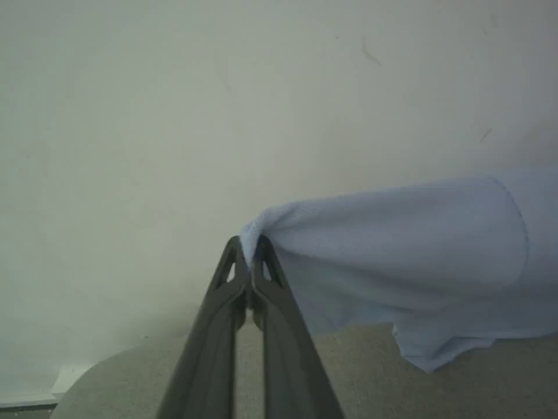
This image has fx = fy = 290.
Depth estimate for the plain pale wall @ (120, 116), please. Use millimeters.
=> 271mm
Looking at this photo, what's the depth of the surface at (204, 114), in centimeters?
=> 27.1cm
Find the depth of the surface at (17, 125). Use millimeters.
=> 273mm
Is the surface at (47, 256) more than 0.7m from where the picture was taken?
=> Nope
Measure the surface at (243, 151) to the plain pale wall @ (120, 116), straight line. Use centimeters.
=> 12.7cm
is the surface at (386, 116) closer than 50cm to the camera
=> Yep
